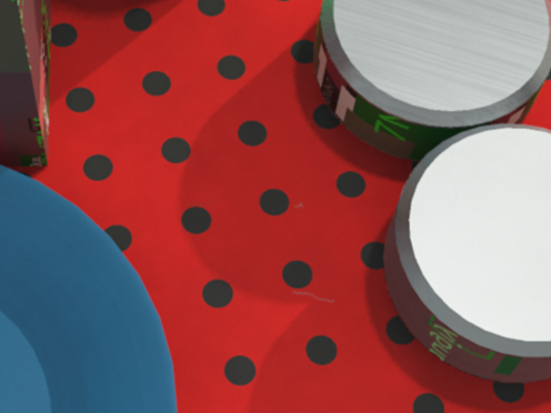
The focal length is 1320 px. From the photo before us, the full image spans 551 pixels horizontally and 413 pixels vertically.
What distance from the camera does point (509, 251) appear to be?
1.418 feet

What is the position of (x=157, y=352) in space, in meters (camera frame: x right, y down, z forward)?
(-0.038, 0.047, 0.424)

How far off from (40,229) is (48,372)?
0.049m

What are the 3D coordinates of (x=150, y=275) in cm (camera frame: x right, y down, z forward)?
(-4.3, 2.4, 45.7)

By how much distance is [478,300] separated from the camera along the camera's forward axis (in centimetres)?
42.4

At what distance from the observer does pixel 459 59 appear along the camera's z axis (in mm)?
463

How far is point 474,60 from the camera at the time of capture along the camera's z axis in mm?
463

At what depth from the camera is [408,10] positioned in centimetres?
47.0

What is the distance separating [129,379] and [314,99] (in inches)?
5.23

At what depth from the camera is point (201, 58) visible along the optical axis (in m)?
0.496

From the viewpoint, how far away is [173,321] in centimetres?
45.0

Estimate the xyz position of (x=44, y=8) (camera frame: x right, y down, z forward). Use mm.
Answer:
(-83, -71, 472)

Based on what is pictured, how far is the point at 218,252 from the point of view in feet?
1.517

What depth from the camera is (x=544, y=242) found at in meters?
0.435

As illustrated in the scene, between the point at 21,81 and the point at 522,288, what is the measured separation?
17.4 centimetres
